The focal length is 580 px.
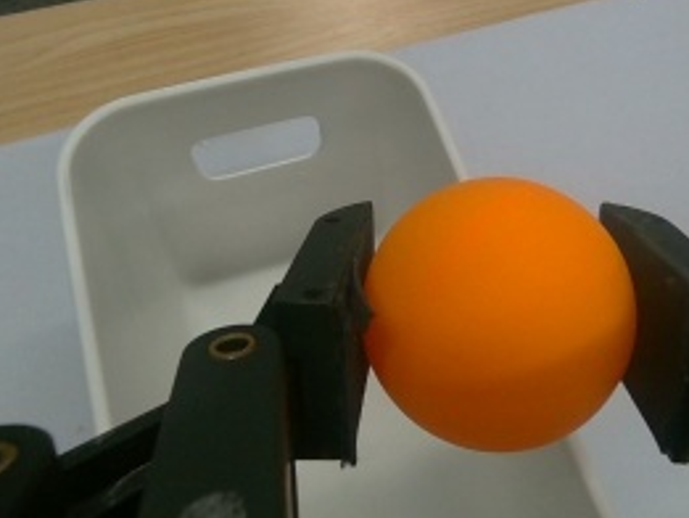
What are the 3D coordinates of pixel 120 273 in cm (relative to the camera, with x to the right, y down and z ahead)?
(-6.2, 0.4, 17.2)

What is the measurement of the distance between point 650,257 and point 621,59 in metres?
0.25

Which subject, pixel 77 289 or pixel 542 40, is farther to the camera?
pixel 542 40

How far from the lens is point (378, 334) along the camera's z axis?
0.09m

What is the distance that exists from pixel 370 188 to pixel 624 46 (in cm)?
18.3

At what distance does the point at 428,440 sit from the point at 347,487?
0.113 ft

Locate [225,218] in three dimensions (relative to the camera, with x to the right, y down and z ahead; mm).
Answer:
(-42, -15, 217)

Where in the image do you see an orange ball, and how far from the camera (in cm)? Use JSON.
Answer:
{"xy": [497, 297], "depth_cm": 7.8}

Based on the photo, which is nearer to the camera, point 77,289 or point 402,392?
point 402,392

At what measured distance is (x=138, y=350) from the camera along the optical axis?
0.556 feet

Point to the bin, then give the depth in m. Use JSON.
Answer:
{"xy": [135, 207], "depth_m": 0.190}

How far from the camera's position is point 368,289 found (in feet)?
0.30

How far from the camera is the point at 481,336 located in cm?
7.8

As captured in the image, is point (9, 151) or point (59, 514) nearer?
point (59, 514)

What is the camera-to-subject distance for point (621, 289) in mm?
83

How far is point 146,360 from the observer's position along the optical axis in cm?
17.5

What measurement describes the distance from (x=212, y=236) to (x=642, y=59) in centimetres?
24.1

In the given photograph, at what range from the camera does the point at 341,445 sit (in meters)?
0.08

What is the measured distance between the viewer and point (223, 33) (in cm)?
33.3
